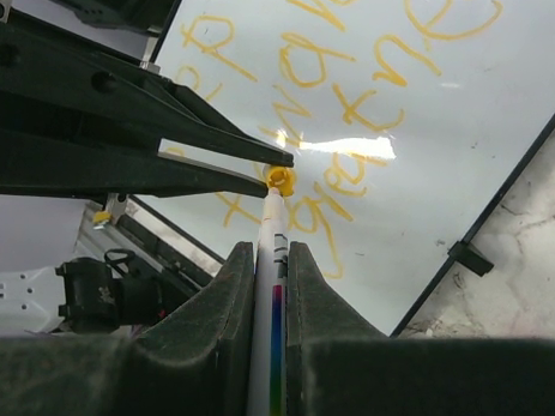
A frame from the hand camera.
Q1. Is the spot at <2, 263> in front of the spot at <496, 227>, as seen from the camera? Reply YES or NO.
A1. NO.

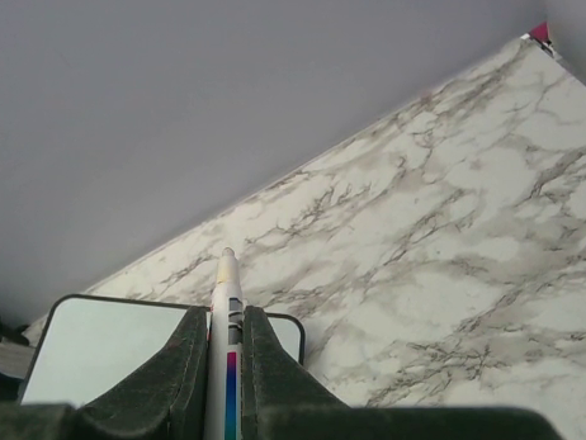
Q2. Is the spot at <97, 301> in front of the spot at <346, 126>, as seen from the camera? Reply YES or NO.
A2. YES.

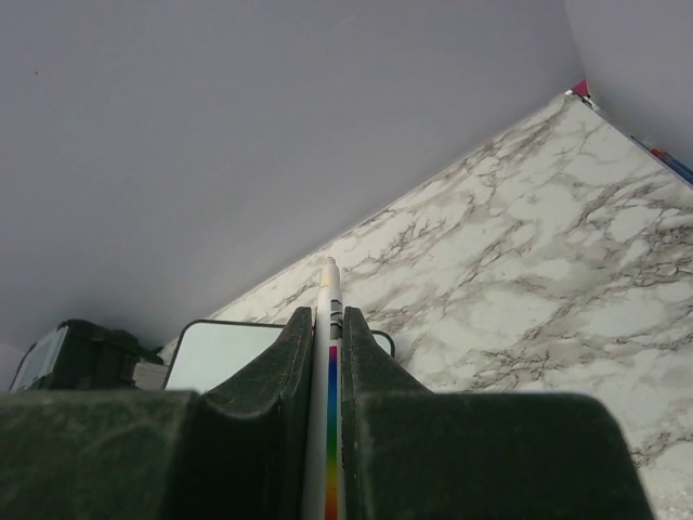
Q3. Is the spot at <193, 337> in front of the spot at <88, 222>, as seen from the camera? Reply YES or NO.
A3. YES.

